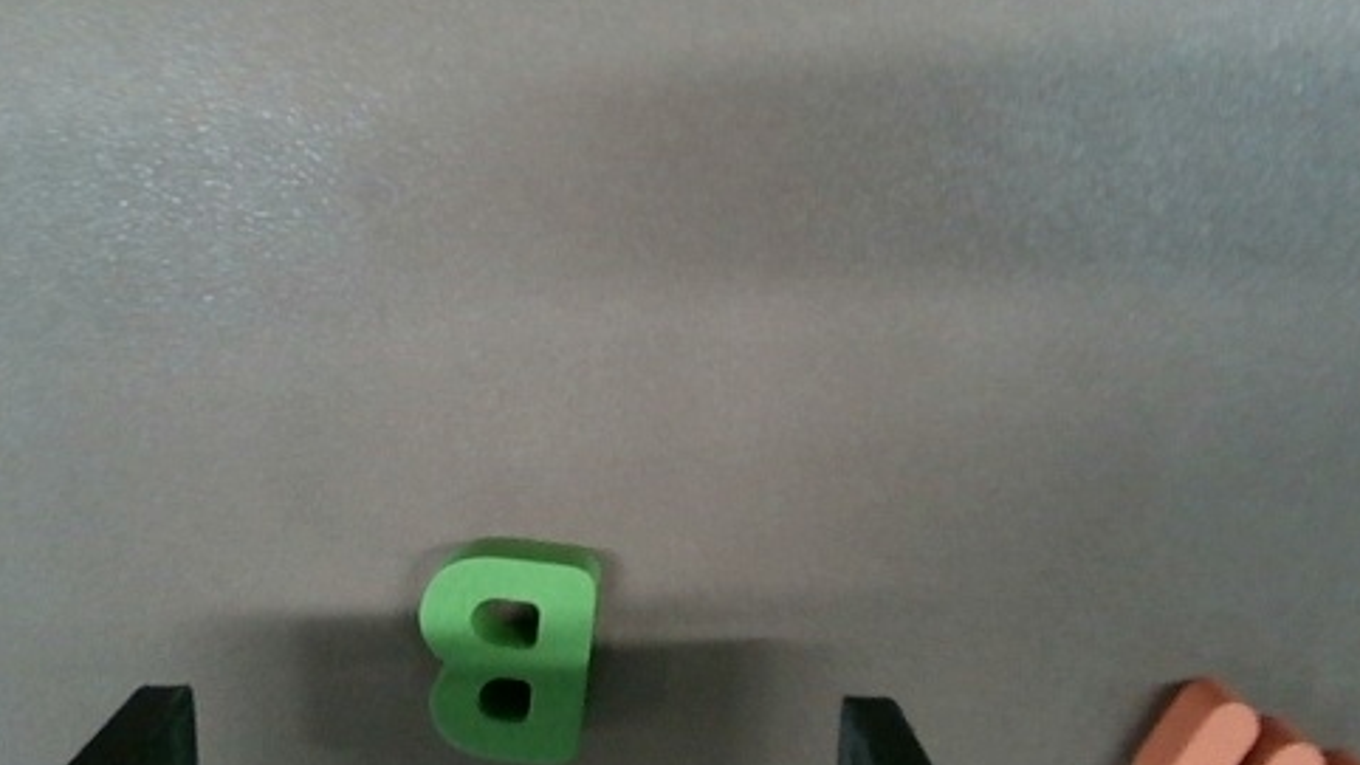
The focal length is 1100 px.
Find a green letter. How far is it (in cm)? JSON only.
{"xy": [512, 605], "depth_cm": 16.5}
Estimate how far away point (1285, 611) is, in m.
0.162
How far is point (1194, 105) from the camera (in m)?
0.152
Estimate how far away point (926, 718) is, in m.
0.167
